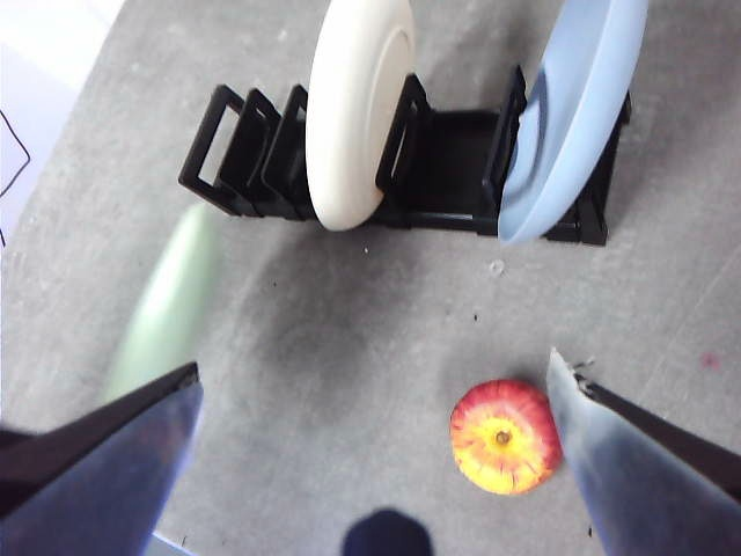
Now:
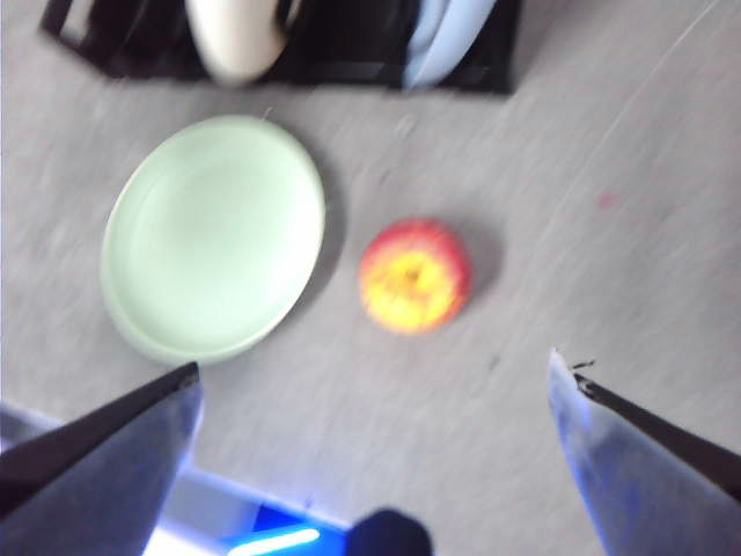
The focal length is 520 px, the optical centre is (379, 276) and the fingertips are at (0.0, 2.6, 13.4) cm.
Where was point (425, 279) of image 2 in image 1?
[517, 443]
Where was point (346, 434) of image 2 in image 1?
out of view
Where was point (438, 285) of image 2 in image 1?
[529, 454]
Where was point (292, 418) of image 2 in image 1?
out of view
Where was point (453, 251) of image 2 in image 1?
[544, 422]
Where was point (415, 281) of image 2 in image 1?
[507, 442]
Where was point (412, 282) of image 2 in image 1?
[503, 447]
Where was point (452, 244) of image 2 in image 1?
[542, 415]
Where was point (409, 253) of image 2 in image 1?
[499, 416]
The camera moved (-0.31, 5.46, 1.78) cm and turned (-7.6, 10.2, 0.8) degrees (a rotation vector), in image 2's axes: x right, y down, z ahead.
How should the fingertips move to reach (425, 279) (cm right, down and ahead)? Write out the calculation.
In image 1: (517, 443)
Lens distortion: small
With the camera's turn undone = (517, 443) rotated by (7.6, -10.2, -0.8) degrees = (420, 364)
Disparity in y = 364 - 279 = 85 px
Pixels from centre = 364 - 276 = 88 px
Depth = (focal length * move down - pixels from centre * move ahead) / disparity = (520 * 5.46 - 88 * 1.78) / 85 = (2839.2 - 156.64) / 85 = 2682.56 / 85 = 31.6 cm
Right of the camera = (x - centre x) * depth / focal length = (425 - 379) * 31.6 / 520 = 2.8 cm
Down from the camera = (y - centre y) * depth / focal length = (279 - 276) * 31.6 / 520 = 0.2 cm
From the fingertips = (right, down, depth) - fingertips = (2.8, 0.2, 31.6) - (0.0, 2.6, 13.4) = (2.8, -2.4, 18.2) cm
Between the fingers? no
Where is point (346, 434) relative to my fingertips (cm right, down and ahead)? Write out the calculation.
In image 1: out of view, so can't triangulate
Estimated depth ~ 36.5 cm
Right of the camera = (x - centre x) * depth / focal length = (346 - 379) * 36.5 / 520 = -2.3 cm
Down from the camera = (y - centre y) * depth / focal length = (434 - 276) * 36.5 / 520 = 11.1 cm
From the fingertips = (right, down, depth) - fingertips = (-2.3, 11.1, 36.5) - (0.0, 2.6, 13.4) = (-2.3, 8.5, 23.1) cm
Between the fingers? no
